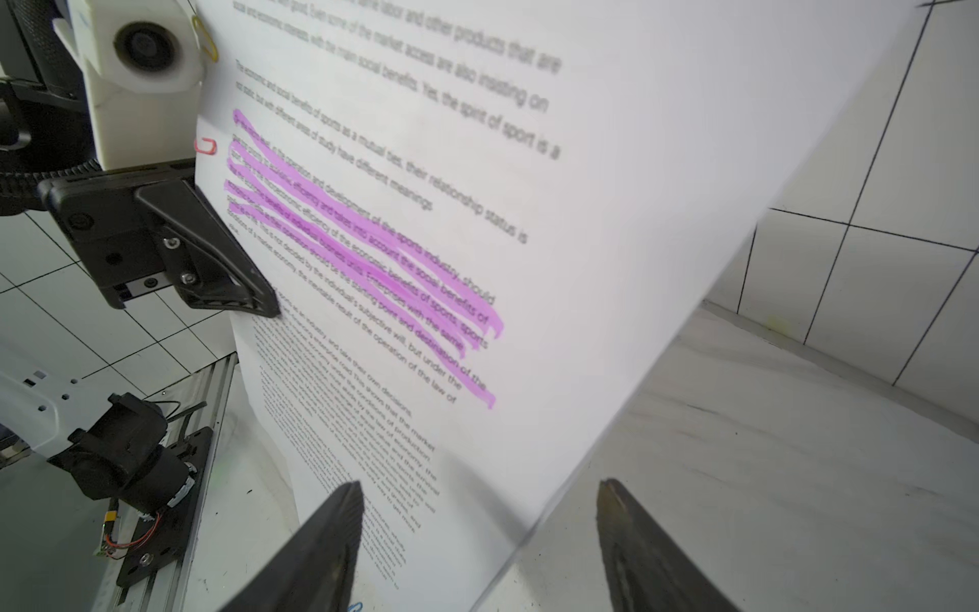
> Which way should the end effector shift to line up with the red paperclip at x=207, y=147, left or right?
Left
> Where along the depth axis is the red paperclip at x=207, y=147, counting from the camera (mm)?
163 mm
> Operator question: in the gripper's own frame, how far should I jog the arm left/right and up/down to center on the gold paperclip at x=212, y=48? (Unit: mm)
Left 108 mm, then up 113 mm
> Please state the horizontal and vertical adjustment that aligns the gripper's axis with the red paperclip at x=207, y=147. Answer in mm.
Left 129 mm, then up 78 mm
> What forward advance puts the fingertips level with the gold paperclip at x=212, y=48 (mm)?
104 mm
